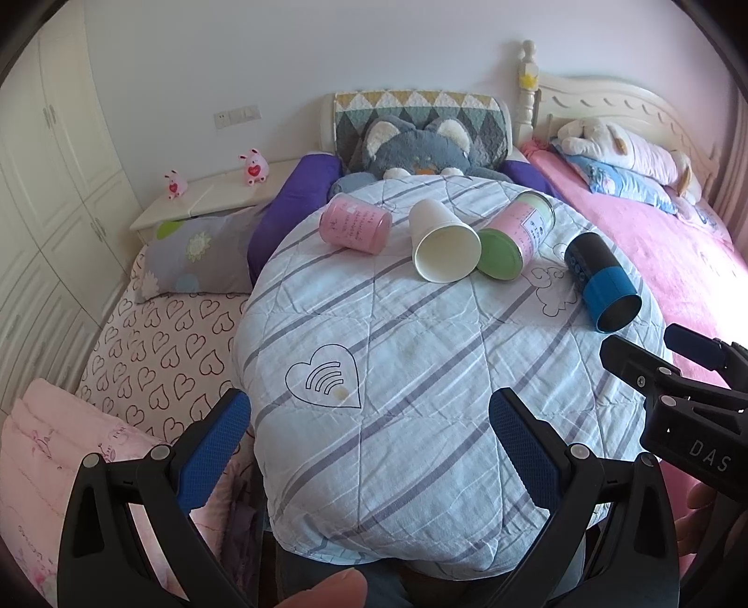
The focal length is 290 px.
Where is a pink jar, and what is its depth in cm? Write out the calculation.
Location: (351, 222)
Endpoints: (347, 247), (362, 201)
Apparent span = √((362 - 347)² + (247 - 201)²) = 48 px
True span ≈ 5.7 cm
Depth = focal length · true span / apparent span = 290 · 5.7 / 48 = 34.4 cm
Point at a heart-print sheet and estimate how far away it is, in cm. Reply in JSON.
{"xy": [157, 370], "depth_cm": 74.7}
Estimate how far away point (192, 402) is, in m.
0.679
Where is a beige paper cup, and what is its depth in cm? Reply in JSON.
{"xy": [445, 245], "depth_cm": 28.8}
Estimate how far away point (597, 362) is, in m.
0.220
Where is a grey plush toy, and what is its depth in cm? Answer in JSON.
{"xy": [396, 150], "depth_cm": 85.4}
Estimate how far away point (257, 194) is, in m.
1.037
